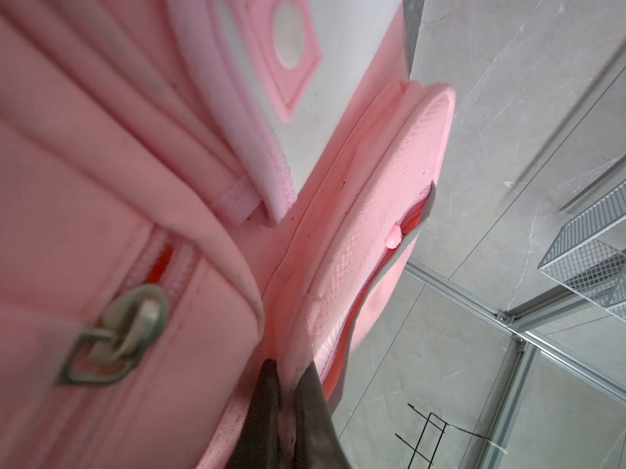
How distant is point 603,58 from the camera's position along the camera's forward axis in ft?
1.103

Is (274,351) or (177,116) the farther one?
(274,351)

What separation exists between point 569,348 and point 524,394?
0.524 feet

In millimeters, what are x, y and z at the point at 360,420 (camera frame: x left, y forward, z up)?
(-126, 776, -480)

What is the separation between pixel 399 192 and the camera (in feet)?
0.346

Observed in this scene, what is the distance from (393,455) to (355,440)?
97 mm

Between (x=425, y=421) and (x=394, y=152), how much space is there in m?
0.869

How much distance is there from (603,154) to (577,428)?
26.31 inches

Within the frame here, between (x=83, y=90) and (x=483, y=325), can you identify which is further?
(x=483, y=325)

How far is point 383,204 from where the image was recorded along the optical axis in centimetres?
9.8

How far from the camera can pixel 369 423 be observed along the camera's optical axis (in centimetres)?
77.1

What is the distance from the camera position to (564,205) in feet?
1.613

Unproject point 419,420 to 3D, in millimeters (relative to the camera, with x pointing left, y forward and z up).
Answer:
(-278, 764, -462)

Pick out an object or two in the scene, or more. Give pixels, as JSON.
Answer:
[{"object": "pink fabric", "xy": [295, 319]}]

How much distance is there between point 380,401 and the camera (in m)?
0.791

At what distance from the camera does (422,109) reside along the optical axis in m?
0.095

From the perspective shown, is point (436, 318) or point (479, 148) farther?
point (436, 318)

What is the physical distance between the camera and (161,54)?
0.043m
